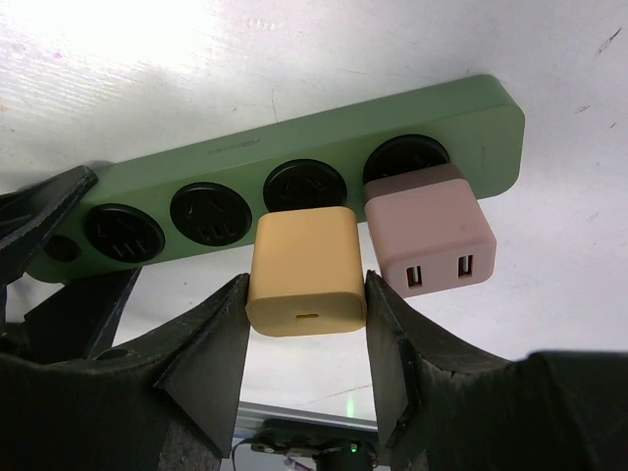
Operator: How far away does the point at (305, 453) sit from the point where this was shot? Tell me briefly.
Robot: The point at (305, 453) sits about 43.1 centimetres away.
Operator: Guess how far the point at (306, 234) is from the lens. Tell me briefly.
Robot: The camera is 14.0 centimetres from the point at (306, 234).
Operator: From where this photo was taken, how far away is the point at (405, 110)? Tell me briefly.
Robot: Its depth is about 15.8 centimetres.
